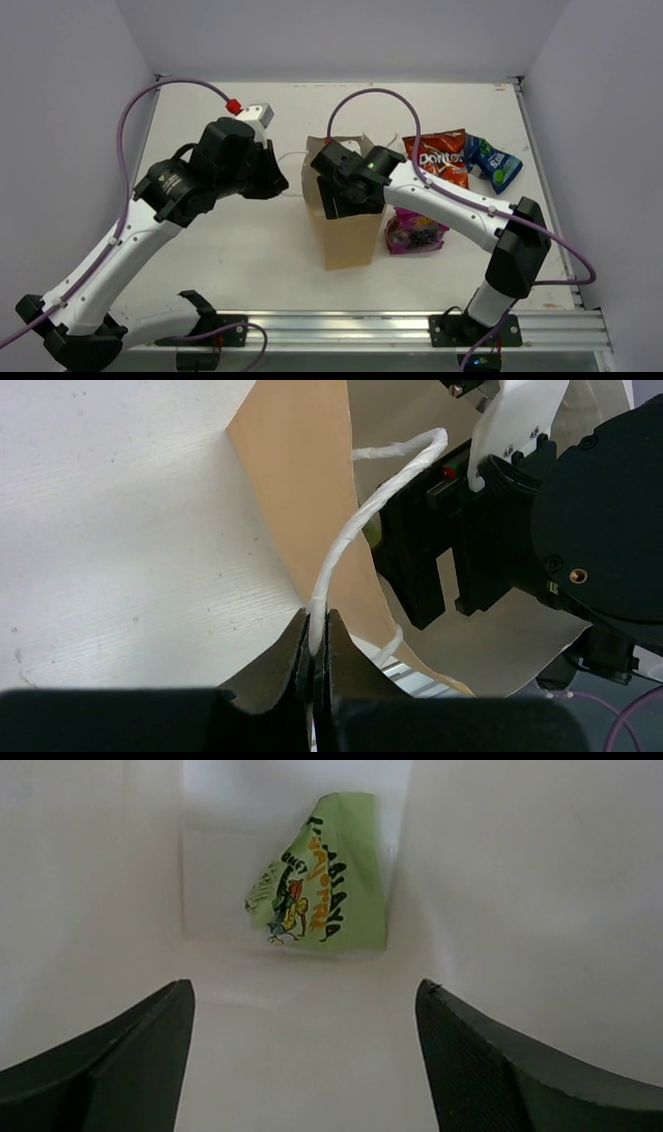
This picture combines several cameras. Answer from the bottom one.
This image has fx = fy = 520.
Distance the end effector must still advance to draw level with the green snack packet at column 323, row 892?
10.1 cm
